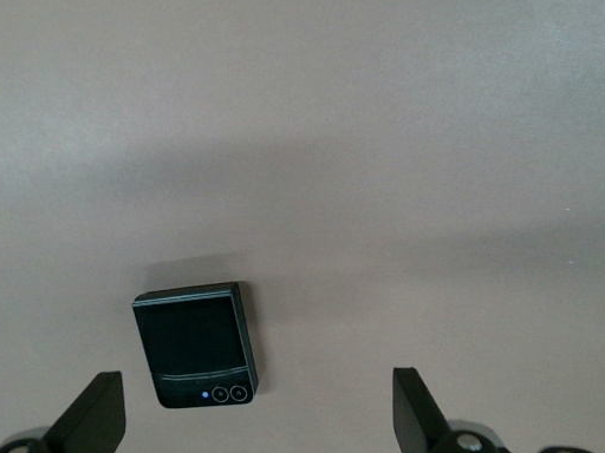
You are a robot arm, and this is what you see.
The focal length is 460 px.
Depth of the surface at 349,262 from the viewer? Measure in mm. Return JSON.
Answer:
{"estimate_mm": 293}
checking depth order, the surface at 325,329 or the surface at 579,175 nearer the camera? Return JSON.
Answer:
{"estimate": "surface at 579,175"}
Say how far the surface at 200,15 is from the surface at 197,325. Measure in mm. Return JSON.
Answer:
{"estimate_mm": 193}
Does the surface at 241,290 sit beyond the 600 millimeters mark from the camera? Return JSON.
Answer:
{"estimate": false}
